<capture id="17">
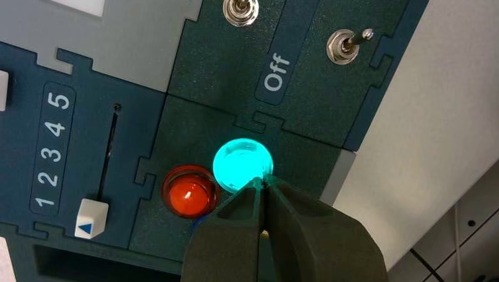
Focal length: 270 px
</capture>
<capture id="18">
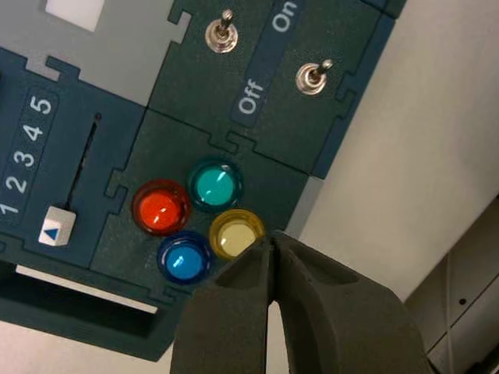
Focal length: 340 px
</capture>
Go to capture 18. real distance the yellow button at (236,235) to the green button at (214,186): 0.031 metres
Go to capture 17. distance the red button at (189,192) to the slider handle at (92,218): 0.052 metres
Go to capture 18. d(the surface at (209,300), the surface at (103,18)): 0.158 metres
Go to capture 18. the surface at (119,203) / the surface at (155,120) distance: 0.051 metres
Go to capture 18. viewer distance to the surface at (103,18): 0.170 metres
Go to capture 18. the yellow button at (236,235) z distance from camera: 0.194 metres
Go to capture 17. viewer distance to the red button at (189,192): 0.145 metres
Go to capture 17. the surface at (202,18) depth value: 0.128 metres
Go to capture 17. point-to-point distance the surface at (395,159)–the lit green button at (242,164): 0.179 metres
